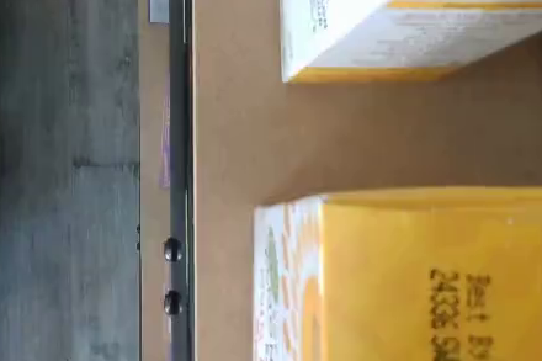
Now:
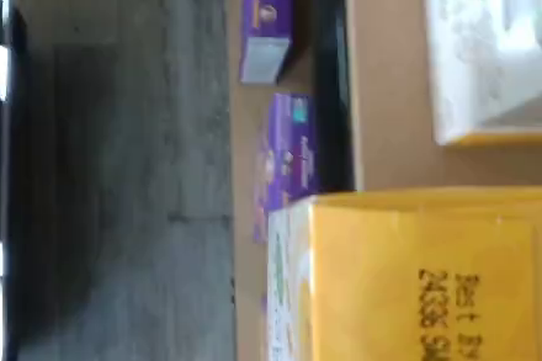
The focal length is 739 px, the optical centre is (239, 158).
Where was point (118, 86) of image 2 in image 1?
[20, 23]
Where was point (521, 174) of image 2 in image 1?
[372, 115]
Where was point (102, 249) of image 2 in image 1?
[2, 194]
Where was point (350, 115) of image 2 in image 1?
[192, 46]
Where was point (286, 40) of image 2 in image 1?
out of view
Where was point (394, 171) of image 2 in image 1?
[235, 110]
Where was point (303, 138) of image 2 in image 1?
hidden
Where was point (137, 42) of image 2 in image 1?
out of view
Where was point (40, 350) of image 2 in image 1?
out of view
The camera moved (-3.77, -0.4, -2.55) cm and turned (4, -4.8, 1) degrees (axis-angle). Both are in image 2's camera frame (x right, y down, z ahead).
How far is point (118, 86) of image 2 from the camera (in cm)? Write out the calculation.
Match in image 1: (20, 23)
Lens distortion: small
Corrected for the turn = (20, 23) rotated by (-4, 4.8, -1) degrees = (86, 81)
Shift in x = 86 - 118 = -32 px
Pixels from centre = 86 - 239 = -153 px
Depth = (focal length · move right - pixels from centre · move ahead) / shift = (739 · (-3.77) - (-153) · (-2.55)) / (-32) = (-2786.03 - 390.15) / (-32) = -3176.18 / (-32) = 99.3 cm
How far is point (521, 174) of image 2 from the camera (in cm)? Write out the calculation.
Match in image 1: (372, 115)
Lens distortion: small
Corrected for the turn = (372, 115) rotated by (-4, 4.8, -1) degrees = (436, 163)
Shift in x = 436 - 521 = -85 px
Pixels from centre = 436 - 239 = 197 px
Depth = (focal length · move right - pixels from centre · move ahead) / shift = (739 · (-3.77) - 197 · (-2.55)) / (-85) = (-2786.03 - (-502.35)) / (-85) = -2283.68 / (-85) = 26.9 cm
